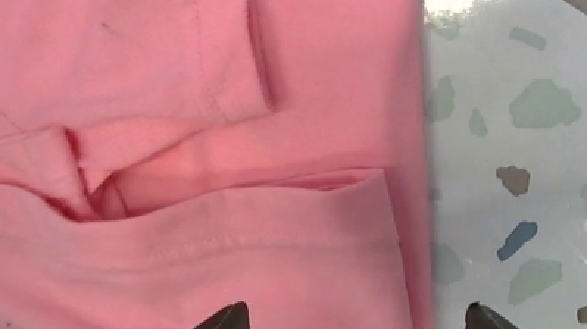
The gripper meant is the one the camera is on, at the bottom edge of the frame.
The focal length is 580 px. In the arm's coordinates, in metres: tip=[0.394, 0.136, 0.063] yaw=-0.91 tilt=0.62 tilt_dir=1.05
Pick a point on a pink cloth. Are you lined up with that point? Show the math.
Pink cloth: pixel (78, 37)
Spot straight below the gripper: (396, 258)
Offset right in the picture ≈ -0.111 m
Offset up in the picture ≈ 0.072 m
Picture right, in the arm's axes = (cos(yaw), sin(yaw)) = (cos(-0.91), sin(-0.91)) = (0.614, -0.790)
Picture up, in the arm's axes = (-sin(yaw), cos(yaw)) = (0.790, 0.614)
Move = offset right · picture right + offset up · picture up = -0.111 · (0.614, -0.790) + 0.072 · (0.790, 0.614) = (-0.011, 0.132) m
New position = tip + move = (0.394, 0.136) + (-0.011, 0.132) = (0.383, 0.268) m
Length of the move = √((-0.011)² + 0.132²) = 0.132 m
Lined up (within 0.02 m)? 0.132 ≥ 0.02, so no
